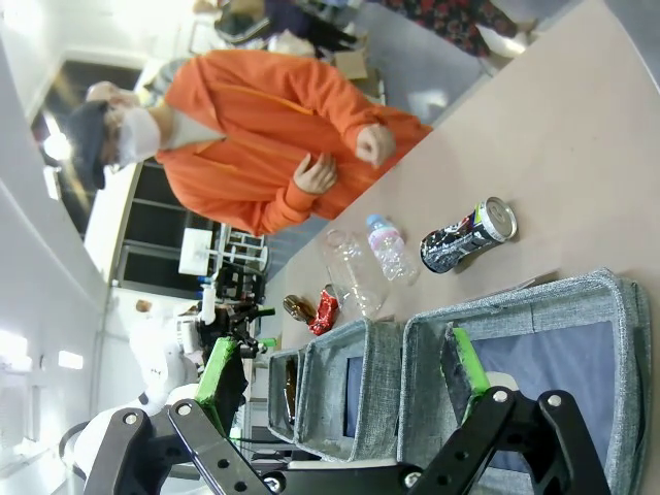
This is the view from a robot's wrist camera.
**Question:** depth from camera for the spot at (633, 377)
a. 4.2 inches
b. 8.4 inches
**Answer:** b

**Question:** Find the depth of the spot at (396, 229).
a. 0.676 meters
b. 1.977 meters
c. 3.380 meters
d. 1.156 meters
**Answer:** a

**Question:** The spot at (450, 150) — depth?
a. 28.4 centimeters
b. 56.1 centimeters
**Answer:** b

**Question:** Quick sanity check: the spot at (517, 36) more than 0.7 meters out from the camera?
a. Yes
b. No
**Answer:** a

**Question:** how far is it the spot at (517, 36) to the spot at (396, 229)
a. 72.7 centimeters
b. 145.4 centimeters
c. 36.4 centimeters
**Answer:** b

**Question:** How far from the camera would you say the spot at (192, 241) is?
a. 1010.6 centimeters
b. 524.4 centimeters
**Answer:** b

